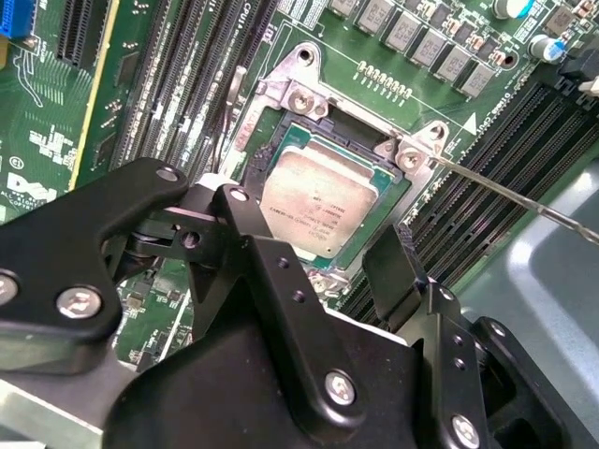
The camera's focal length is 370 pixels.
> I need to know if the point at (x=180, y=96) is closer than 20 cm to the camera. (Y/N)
Y
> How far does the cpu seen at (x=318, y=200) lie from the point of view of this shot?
14.5 cm
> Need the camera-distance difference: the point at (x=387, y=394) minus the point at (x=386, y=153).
-6.7 cm
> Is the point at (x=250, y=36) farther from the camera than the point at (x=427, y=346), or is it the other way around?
The point at (x=250, y=36)
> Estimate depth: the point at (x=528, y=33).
12.1 cm
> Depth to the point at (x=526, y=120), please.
13.7 cm
